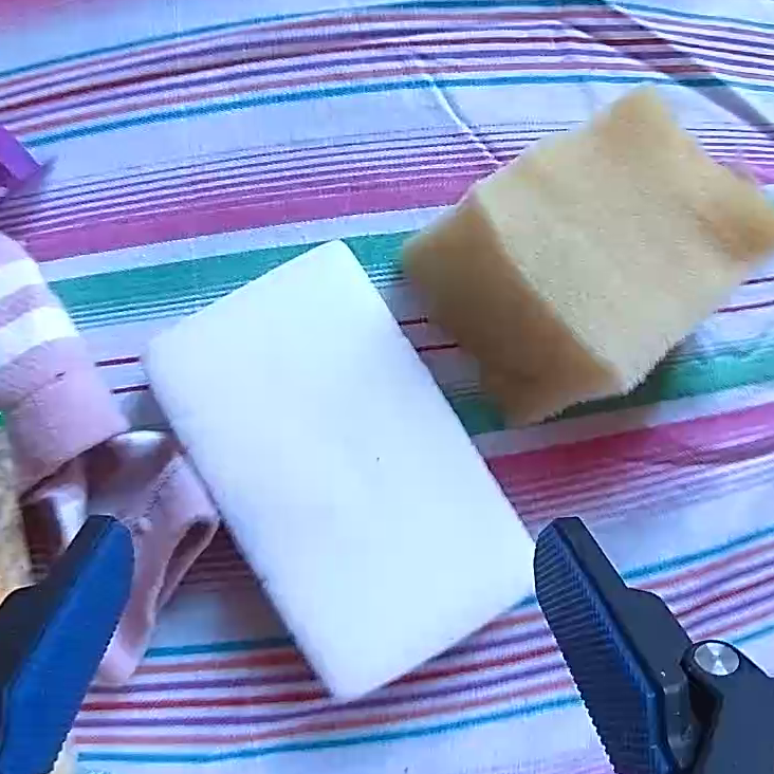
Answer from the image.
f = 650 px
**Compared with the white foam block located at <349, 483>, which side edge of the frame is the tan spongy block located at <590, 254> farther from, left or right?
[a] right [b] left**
b

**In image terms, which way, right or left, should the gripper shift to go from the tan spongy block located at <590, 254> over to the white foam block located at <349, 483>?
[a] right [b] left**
b

